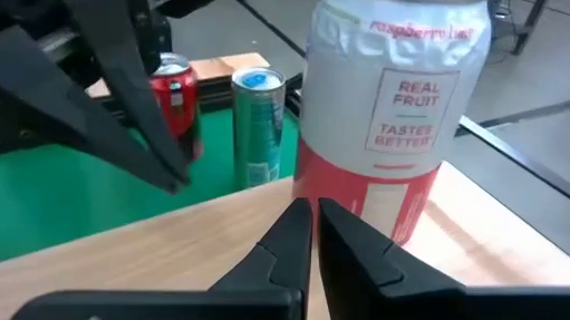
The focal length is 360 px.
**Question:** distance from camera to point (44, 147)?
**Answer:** 44.7 centimeters

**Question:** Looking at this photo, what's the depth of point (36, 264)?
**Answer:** 16.8 centimeters

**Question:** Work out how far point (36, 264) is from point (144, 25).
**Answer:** 12.2 centimeters

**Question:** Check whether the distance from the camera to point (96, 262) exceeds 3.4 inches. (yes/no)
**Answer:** Yes

